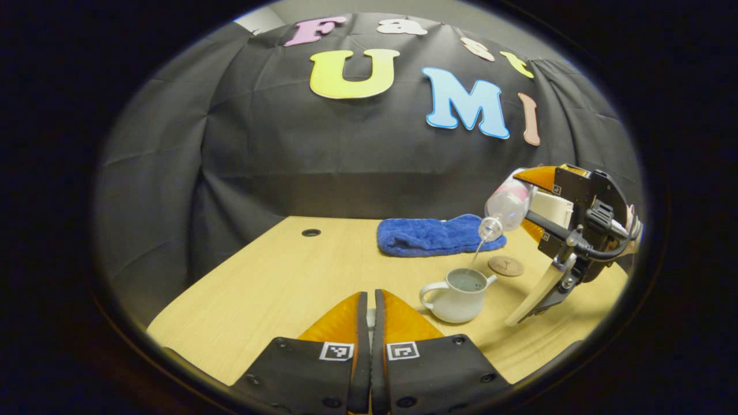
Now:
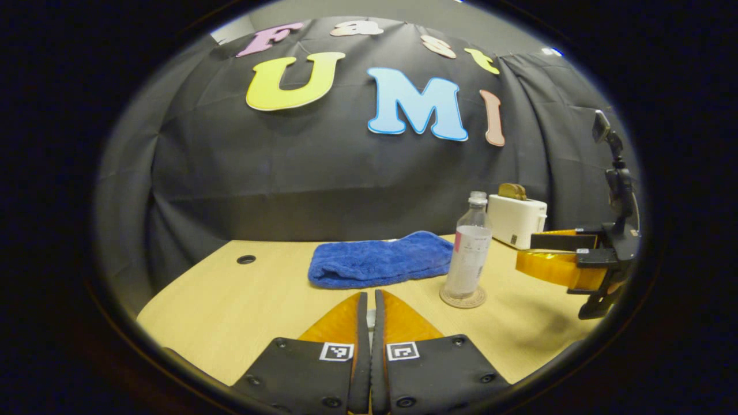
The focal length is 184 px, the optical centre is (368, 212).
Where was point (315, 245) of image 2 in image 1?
[377, 221]
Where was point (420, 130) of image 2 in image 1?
[469, 126]
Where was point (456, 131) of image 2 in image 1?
[499, 129]
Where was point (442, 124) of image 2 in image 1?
[488, 122]
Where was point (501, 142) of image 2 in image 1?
[537, 141]
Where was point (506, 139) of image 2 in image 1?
[541, 139]
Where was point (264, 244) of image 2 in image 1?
[326, 219]
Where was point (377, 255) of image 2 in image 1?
[437, 230]
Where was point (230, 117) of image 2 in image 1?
[294, 101]
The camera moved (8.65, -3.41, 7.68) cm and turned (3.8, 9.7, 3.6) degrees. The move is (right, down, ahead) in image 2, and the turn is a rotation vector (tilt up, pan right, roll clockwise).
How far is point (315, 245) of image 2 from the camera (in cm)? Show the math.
Match in image 1: (377, 221)
Lens distortion: small
With the camera's turn undone = (377, 221) rotated by (-3.8, -9.7, -3.6) degrees = (347, 234)
Shift in x = 347 - 315 = 32 px
Pixels from centre = 347 - 368 = -21 px
Depth = (focal length * move right - pixels from centre * move ahead) / shift = (184 * 8.65 - (-21) * 7.68) / 32 = (1591.6 - (-161.28)) / 32 = 1752.88 / 32 = 54.8 cm
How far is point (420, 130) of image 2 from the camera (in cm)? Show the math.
Match in image 1: (469, 126)
Lens distortion: too large to triangulate
Depth ~ 56.2 cm
